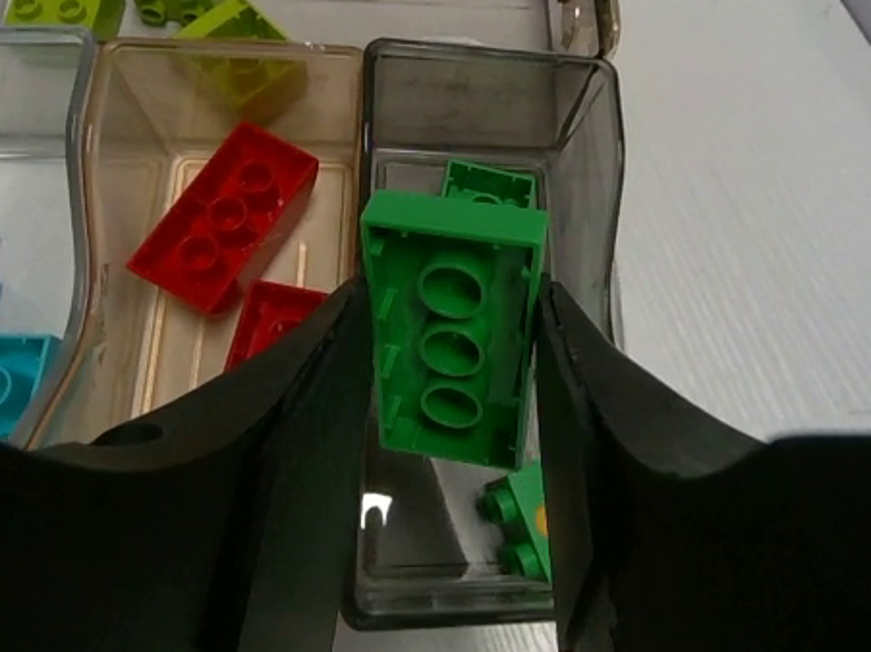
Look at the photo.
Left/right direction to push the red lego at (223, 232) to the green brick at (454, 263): right.
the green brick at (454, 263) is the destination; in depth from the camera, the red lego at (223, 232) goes closer
